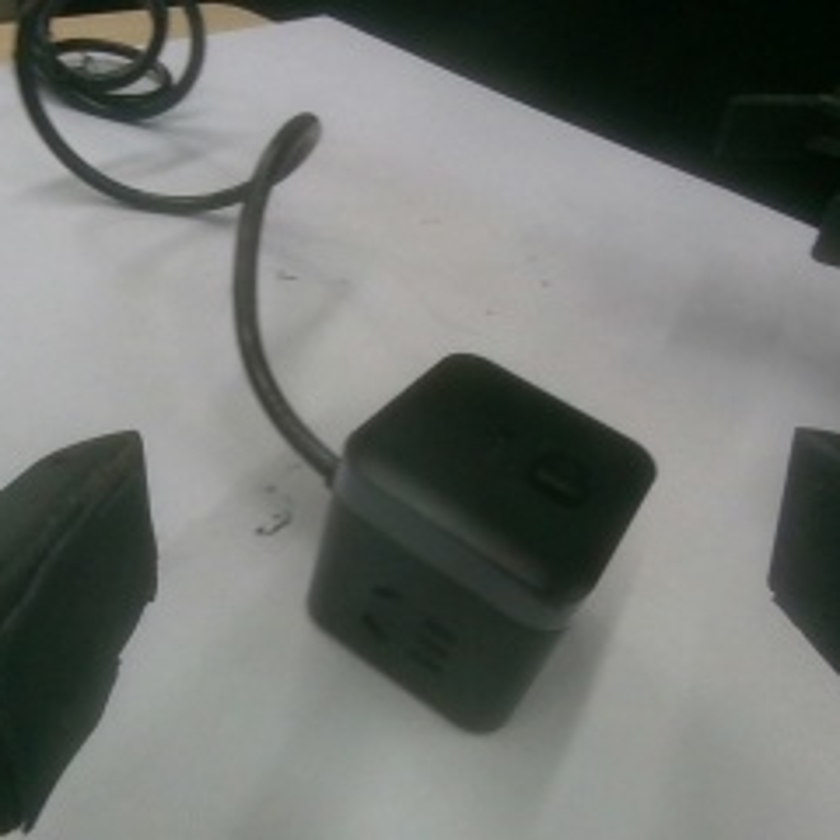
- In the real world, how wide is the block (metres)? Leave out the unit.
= 0.057
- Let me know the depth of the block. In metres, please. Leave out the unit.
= 0.151
